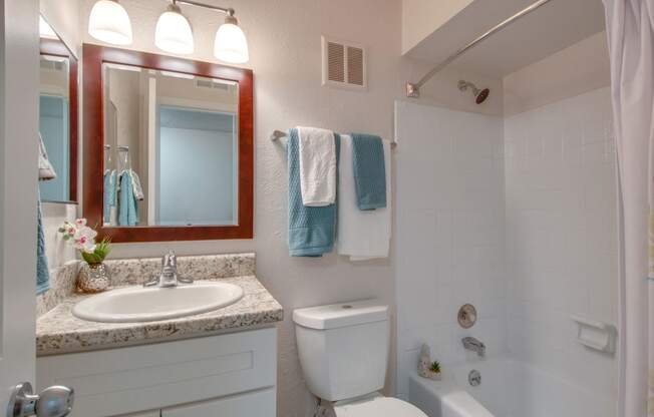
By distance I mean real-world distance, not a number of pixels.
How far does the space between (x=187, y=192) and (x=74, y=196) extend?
38 cm

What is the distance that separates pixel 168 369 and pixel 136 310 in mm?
368

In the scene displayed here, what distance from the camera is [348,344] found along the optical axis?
1.34 metres

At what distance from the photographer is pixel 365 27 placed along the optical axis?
166 cm

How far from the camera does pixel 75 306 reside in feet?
3.07

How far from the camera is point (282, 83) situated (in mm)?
1495

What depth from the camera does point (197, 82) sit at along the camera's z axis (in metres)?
1.37

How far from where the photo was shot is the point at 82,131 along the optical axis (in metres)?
1.21

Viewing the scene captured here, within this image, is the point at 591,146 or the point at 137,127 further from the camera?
the point at 591,146

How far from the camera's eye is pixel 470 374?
1783 mm

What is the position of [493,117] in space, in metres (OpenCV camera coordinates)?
(1.06, -0.58, 2.01)

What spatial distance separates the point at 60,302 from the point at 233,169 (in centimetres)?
76

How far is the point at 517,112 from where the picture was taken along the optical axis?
6.46 feet

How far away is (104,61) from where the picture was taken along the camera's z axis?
123 centimetres

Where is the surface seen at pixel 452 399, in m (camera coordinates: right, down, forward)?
(0.57, 0.86, 1.42)

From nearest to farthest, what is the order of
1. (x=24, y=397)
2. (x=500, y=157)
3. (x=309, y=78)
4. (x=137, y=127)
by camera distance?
1. (x=24, y=397)
2. (x=137, y=127)
3. (x=309, y=78)
4. (x=500, y=157)

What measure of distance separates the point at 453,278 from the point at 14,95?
1913 mm

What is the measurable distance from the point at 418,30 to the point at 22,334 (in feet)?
6.01

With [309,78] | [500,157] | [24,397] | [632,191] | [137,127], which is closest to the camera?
[24,397]

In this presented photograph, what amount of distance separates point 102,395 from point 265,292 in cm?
52

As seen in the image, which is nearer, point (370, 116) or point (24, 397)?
point (24, 397)

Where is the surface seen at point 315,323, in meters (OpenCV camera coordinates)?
(-0.05, 0.48, 1.33)

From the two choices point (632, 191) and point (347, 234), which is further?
point (347, 234)
